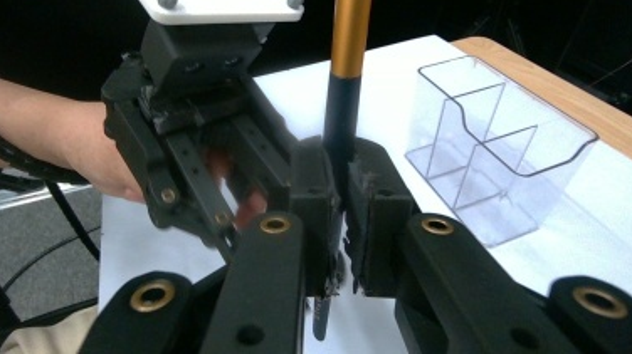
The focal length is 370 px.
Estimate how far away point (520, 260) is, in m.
0.287
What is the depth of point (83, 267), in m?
1.048
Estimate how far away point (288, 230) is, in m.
0.066
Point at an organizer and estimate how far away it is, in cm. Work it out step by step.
Location: (473, 101)
Opposite edges: (446, 202), (520, 86)
Size in the image = √((520 - 446)² + (202 - 86)²) = 138 px
Physical size ≈ 11.4 cm
Distance from the camera = focal length × physical size / size in the image = 370 × 11.4 / 138 = 30.6 cm
